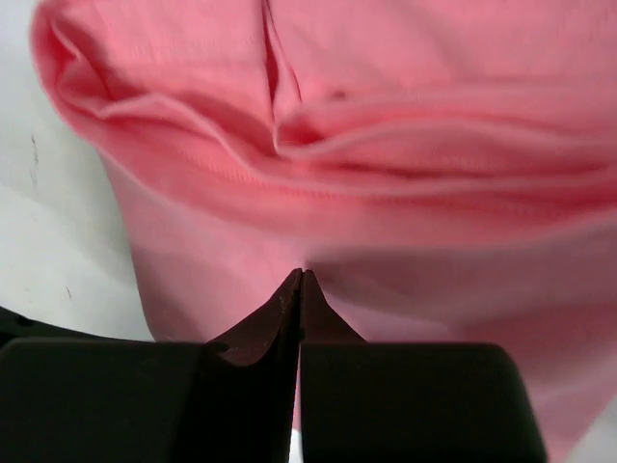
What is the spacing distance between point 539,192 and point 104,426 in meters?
0.110

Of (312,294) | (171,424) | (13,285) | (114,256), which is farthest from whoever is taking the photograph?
(13,285)

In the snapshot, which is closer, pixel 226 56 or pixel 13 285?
pixel 226 56

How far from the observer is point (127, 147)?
0.561ft

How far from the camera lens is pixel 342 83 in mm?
116

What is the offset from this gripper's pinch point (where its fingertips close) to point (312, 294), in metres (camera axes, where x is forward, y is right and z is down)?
(-0.034, 0.005, 0.001)

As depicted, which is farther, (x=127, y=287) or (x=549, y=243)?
(x=127, y=287)

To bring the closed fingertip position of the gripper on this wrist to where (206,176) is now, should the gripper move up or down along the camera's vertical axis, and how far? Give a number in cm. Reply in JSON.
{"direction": "up", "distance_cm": 4.2}

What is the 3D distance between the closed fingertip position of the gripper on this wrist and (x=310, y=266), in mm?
6

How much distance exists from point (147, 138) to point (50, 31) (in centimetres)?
5.9

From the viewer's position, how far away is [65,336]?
0.642ft

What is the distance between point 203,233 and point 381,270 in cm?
9.1

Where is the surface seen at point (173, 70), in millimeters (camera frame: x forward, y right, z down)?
(146, -56, -61)

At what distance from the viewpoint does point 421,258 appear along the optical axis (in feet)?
0.414

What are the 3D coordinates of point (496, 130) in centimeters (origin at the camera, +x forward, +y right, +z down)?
(10.0, 4.8, -2.6)

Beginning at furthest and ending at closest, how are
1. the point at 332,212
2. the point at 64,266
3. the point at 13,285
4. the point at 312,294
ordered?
the point at 13,285 > the point at 64,266 > the point at 332,212 > the point at 312,294

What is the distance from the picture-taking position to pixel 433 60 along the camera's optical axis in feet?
0.333

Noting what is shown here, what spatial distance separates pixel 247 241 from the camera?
0.550 feet

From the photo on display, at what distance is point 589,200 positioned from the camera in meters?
0.098

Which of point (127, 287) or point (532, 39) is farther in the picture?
point (127, 287)

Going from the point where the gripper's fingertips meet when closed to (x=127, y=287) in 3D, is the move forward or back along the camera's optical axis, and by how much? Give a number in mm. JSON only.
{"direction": "forward", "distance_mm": 109}

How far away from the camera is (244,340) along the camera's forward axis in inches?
3.16

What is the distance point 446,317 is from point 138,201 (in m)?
0.159

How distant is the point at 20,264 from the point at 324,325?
0.358 metres

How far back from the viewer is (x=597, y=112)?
0.292 ft

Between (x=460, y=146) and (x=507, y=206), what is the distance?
2.2 centimetres

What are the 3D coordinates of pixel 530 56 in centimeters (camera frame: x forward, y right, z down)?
(9.1, 5.2, -4.2)
